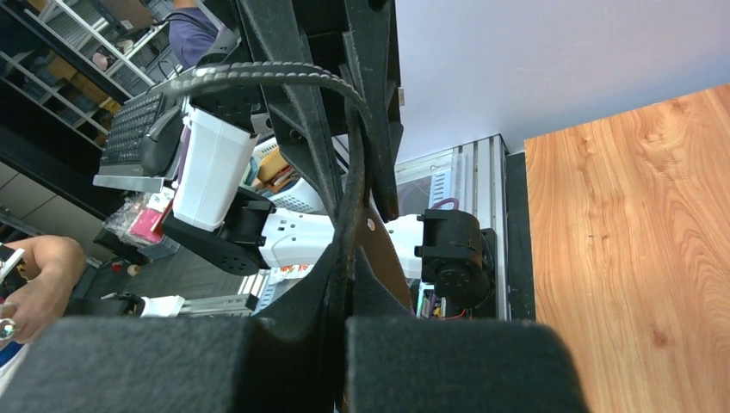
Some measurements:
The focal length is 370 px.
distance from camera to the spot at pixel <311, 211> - 780 mm.
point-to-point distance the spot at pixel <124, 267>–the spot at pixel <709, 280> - 4319 mm.
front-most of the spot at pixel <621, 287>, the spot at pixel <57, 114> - The spot at pixel <621, 287>.
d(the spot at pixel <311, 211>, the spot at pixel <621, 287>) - 547 mm.
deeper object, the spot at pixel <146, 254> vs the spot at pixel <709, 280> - The spot at pixel <146, 254>.
